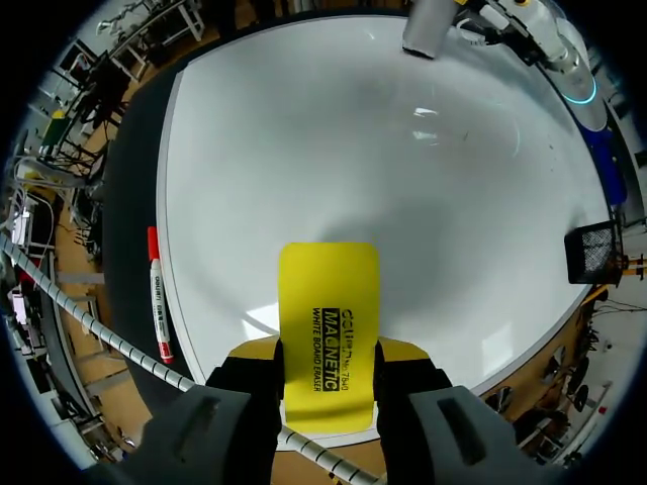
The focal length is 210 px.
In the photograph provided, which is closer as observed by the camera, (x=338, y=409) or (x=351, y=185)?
(x=338, y=409)

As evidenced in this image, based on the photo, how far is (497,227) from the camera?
0.161 meters

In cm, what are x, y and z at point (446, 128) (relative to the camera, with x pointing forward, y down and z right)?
(17.3, -12.4, 12.3)

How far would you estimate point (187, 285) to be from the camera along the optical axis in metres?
0.169

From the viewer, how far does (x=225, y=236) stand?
0.561 ft

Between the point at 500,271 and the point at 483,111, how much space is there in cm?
19.9

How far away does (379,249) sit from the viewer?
0.165 metres

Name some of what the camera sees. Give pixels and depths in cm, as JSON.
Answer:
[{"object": "eraser", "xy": [329, 293], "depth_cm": 10.4}]

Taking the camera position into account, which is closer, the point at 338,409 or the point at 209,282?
the point at 338,409

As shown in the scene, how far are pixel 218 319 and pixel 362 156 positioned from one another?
0.632ft

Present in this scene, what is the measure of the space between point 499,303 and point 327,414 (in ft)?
0.604

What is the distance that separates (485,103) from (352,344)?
1.054 feet

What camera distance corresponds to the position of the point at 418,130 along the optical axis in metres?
0.174

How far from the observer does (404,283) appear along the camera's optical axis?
161 millimetres

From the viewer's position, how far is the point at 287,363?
0.317 feet

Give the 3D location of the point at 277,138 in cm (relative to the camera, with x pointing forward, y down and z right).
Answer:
(17.9, -10.2, -4.8)

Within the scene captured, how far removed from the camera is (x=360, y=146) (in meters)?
0.174

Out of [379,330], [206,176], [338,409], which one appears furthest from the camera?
[206,176]
